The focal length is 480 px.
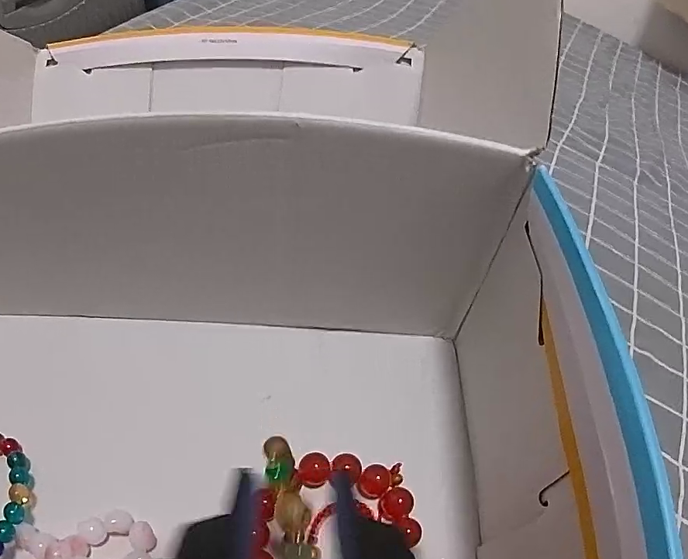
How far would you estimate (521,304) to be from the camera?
0.18 meters

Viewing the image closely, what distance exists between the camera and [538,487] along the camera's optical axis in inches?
5.69

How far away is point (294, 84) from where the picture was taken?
1.235ft

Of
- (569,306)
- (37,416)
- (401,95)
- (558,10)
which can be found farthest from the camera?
(401,95)

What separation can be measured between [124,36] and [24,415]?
1.078 feet

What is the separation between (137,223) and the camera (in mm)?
193

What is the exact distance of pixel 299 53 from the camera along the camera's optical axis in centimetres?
37.2

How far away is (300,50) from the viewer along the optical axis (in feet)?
1.22

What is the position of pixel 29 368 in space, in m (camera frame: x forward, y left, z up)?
(0.210, 0.166, -0.041)

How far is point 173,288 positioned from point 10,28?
68.1 cm

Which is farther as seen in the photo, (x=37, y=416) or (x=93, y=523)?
(x=37, y=416)

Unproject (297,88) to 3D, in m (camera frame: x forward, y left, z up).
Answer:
(0.377, 0.035, 0.161)

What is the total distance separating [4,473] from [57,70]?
349 mm

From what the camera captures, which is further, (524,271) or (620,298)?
(620,298)

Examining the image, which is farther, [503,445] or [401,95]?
[401,95]

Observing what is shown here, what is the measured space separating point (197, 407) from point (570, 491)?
0.540 ft

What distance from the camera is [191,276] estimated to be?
0.22 meters

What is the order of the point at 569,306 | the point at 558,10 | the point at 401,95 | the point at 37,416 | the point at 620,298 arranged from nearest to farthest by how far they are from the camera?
the point at 569,306 < the point at 558,10 < the point at 37,416 < the point at 620,298 < the point at 401,95

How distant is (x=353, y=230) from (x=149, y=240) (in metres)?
0.09

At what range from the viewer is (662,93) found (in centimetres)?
73.4

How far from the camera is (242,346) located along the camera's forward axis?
236 millimetres

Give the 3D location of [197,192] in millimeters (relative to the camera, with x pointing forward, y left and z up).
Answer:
(185, 58, 36)

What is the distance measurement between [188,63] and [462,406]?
0.34m
